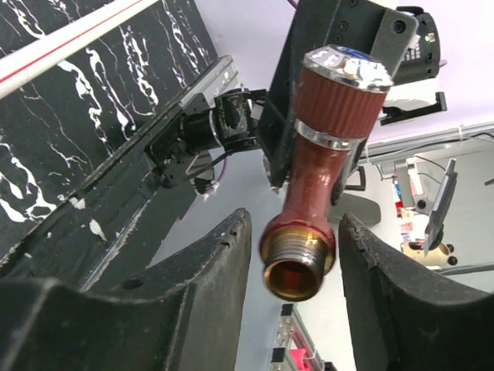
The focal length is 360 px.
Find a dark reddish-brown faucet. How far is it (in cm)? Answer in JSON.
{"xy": [345, 80], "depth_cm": 13.4}
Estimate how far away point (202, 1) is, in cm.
70.8
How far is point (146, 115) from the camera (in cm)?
49.1
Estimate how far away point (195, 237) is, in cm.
54.8
